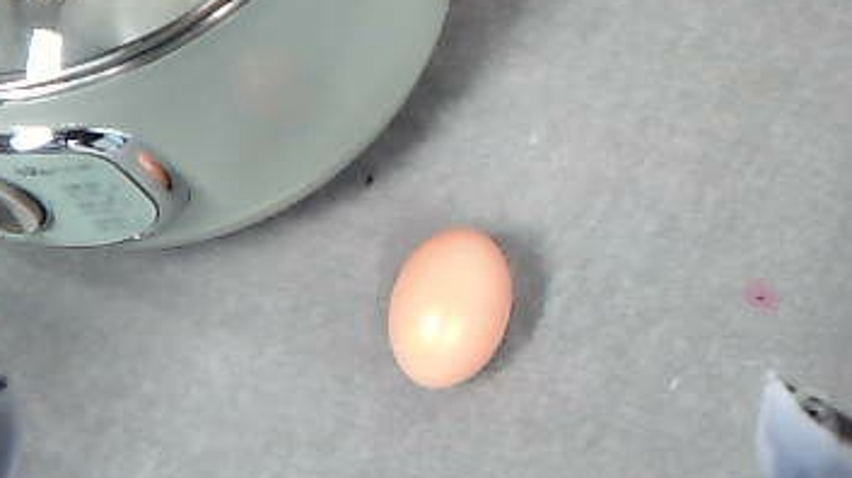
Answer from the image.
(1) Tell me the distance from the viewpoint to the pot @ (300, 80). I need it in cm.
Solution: It's about 37 cm away.
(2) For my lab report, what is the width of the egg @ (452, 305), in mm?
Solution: 42 mm or so.
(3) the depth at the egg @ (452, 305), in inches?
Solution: Depth: 15 in.
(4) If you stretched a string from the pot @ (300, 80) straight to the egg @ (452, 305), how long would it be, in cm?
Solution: Somewhere around 9 cm.
